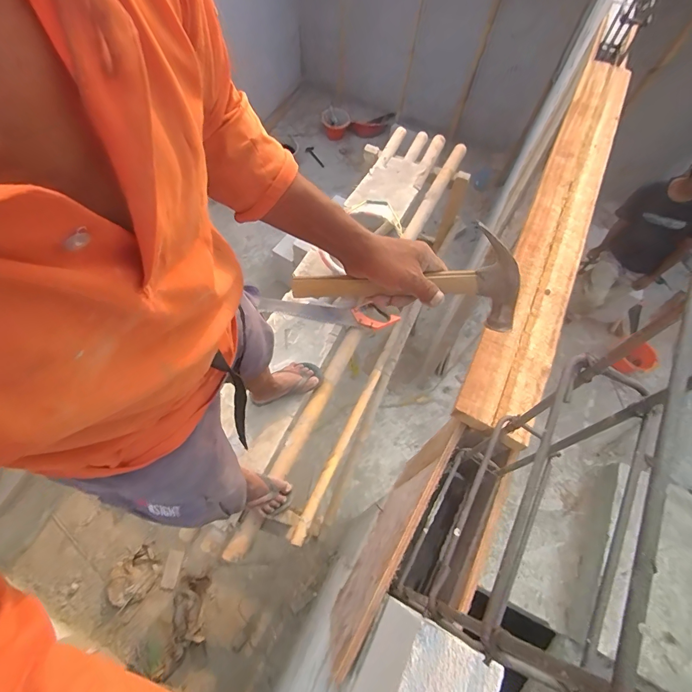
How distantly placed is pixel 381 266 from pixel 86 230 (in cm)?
30.6

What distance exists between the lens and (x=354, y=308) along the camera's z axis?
138.6 cm

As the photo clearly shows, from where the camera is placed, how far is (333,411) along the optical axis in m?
2.796

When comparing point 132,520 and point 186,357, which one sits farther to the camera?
point 132,520

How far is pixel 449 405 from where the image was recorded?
2647 millimetres

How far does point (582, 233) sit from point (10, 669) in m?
0.896

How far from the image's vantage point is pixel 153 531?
2.357m

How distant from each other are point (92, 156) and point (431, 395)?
280.0 centimetres

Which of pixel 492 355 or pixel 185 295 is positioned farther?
pixel 492 355

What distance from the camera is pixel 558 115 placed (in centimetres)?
125.4

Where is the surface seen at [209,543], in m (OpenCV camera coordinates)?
(-0.369, 0.534, 1.066)

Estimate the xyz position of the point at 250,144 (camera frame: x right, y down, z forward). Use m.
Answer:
(-0.092, -0.194, 0.380)

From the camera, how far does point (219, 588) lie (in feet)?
7.113

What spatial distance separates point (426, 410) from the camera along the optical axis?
104.81 inches

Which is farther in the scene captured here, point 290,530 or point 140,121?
point 290,530

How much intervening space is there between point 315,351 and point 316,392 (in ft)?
0.495

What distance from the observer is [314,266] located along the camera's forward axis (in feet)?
4.810

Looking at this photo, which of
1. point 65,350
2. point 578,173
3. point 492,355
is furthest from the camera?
point 578,173

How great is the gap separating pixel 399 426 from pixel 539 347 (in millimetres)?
2145

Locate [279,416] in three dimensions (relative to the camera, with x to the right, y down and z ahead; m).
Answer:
(-0.210, 0.221, 1.243)

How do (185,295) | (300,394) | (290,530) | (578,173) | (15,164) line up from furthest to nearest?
1. (300,394)
2. (290,530)
3. (578,173)
4. (185,295)
5. (15,164)

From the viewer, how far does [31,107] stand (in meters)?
0.143

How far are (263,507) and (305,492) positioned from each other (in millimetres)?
1541
